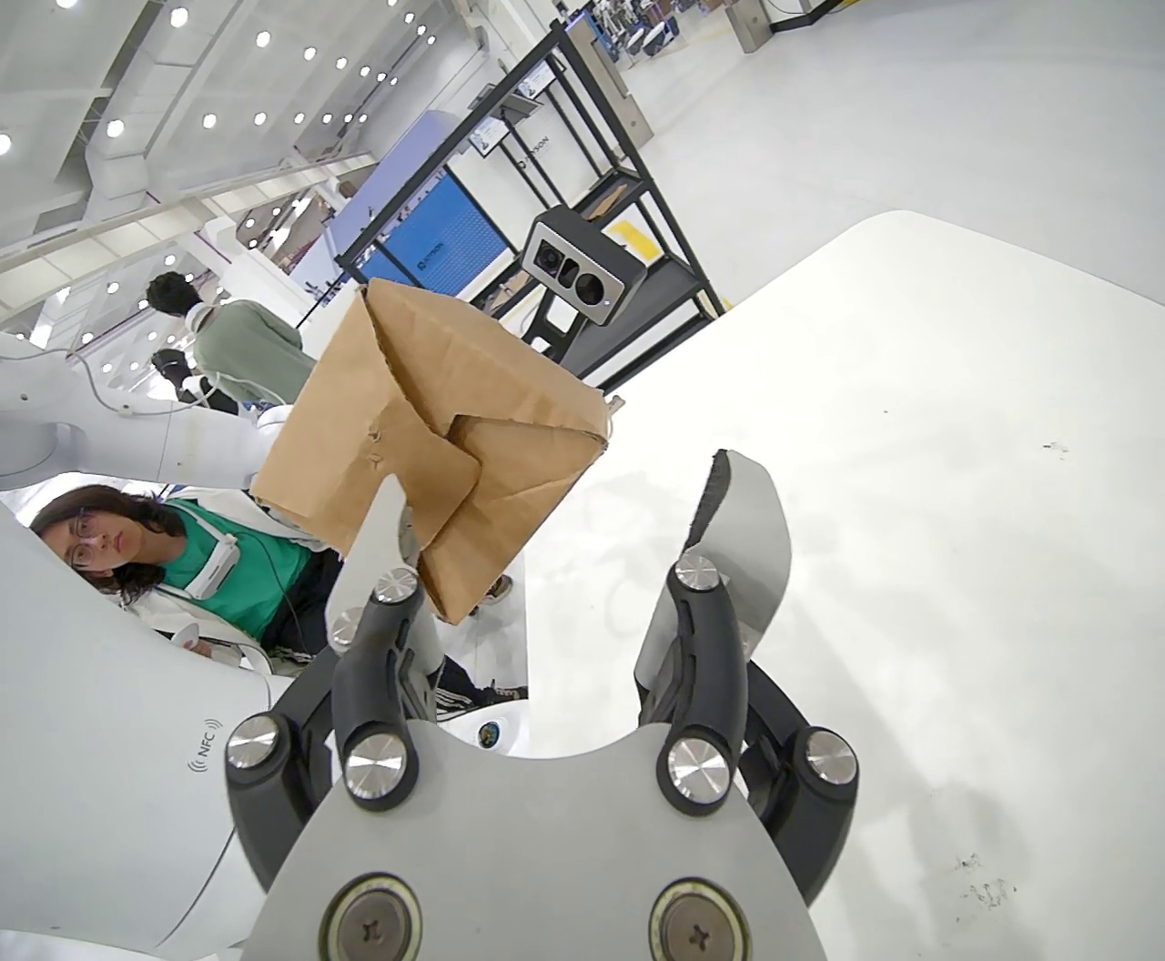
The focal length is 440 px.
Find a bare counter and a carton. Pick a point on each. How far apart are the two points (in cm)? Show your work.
Bare counter: at (911, 409), depth ≈ 34.1 cm
Carton: at (439, 420), depth ≈ 12.0 cm
Offset across the image ≈ 34.1 cm
Depth offset = 34.1 - 12.0 = 22.1 cm
Distance = √(offset across the image² + depth offset²) = √(34.1² + 22.1²) = 40.6 cm
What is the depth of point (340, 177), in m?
4.854
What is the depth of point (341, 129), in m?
4.835
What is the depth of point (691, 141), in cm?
317.2
